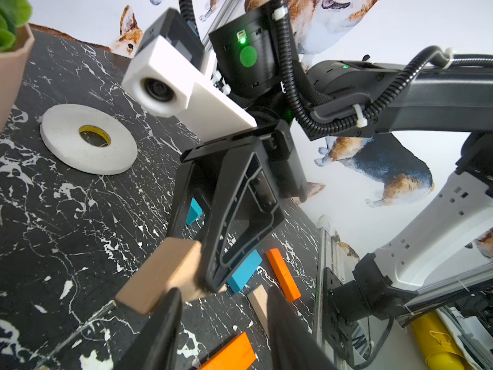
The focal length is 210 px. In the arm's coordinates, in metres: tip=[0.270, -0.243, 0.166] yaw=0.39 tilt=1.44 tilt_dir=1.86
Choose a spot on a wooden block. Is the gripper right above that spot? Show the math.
Wooden block: pixel (277, 262)
Spot straight below the gripper: below the picture
Gap right in the picture ≈ 0.235 m
Gap up in the picture ≈ 0.182 m
Picture right, in the arm's axes = (cos(yaw), sin(yaw)) = (cos(0.39), sin(0.39)) = (0.925, 0.380)
Picture up, in the arm's axes = (-sin(yaw), cos(yaw)) = (-0.380, 0.925)
Move = gap right * picture right + gap up * picture up = 0.235 * (0.925, 0.380) + 0.182 * (-0.380, 0.925) = (0.148, 0.258) m
Target = tip + move = (0.270, -0.243) + (0.148, 0.258) = (0.418, 0.015) m
Distance to move = sqrt(0.148^2 + 0.258^2) = 0.297 m
Lined up (within 0.02 m)? 0.297 >= 0.02, so no
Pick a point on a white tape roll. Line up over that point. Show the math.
White tape roll: pixel (68, 120)
Spot straight below the gripper: below the picture
Gap right in the picture ≈ -0.163 m
Gap up in the picture ≈ 0.227 m
Picture right, in the arm's axes = (cos(yaw), sin(yaw)) = (cos(0.39), sin(0.39)) = (0.925, 0.380)
Picture up, in the arm's axes = (-sin(yaw), cos(yaw)) = (-0.380, 0.925)
Move = gap right * picture right + gap up * picture up = -0.163 * (0.925, 0.380) + 0.227 * (-0.380, 0.925) = (-0.237, 0.148) m
Target = tip + move = (0.270, -0.243) + (-0.237, 0.148) = (0.033, -0.095) m
Distance to move = sqrt((-0.237)^2 + 0.148^2) = 0.279 m
Lined up before moving (within 0.02 m)? 0.279 >= 0.02, so no
